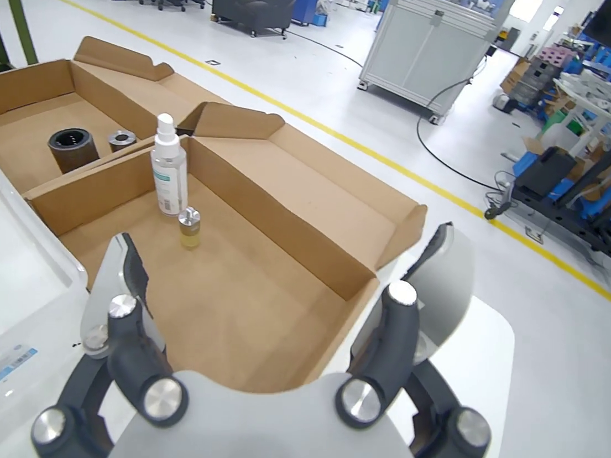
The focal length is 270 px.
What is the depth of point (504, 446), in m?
0.74
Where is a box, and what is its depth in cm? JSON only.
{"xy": [254, 308], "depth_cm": 30.5}
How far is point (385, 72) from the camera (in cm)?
256.0
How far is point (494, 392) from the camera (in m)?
0.29
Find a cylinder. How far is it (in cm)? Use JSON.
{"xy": [73, 146], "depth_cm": 32.4}
